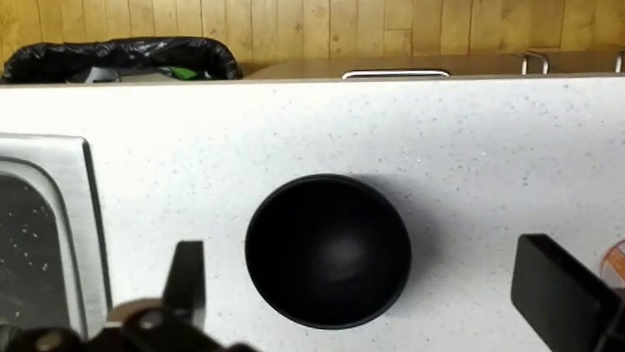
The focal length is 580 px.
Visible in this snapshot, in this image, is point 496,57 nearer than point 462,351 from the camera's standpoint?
No

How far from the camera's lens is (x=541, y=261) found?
15.2 centimetres

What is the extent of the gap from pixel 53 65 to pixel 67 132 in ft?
1.735

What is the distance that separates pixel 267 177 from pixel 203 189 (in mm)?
57

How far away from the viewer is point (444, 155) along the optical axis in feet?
1.516

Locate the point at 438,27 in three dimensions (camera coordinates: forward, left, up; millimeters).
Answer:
(1309, -268, 321)

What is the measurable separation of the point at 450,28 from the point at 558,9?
21.1cm

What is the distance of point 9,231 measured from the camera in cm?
62.3

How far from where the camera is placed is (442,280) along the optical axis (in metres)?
0.485

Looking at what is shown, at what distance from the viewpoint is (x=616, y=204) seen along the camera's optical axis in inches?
18.04

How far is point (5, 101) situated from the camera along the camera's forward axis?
49.0cm

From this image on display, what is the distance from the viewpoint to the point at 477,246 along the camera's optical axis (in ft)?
1.561

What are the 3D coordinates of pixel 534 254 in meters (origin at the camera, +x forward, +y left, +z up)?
(0.156, -0.057, -0.020)

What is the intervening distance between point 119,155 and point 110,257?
98mm

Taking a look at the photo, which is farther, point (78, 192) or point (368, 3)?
point (368, 3)

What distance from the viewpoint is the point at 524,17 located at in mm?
1289

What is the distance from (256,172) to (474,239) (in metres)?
0.182

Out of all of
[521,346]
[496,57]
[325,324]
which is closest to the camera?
[325,324]

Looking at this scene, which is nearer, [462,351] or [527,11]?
[462,351]

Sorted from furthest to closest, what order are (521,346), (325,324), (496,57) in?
(496,57) > (521,346) > (325,324)

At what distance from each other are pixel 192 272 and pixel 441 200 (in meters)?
0.360

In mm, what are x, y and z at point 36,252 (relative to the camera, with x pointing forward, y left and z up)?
(610, 305, -84)

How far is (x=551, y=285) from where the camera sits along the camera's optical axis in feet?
0.485
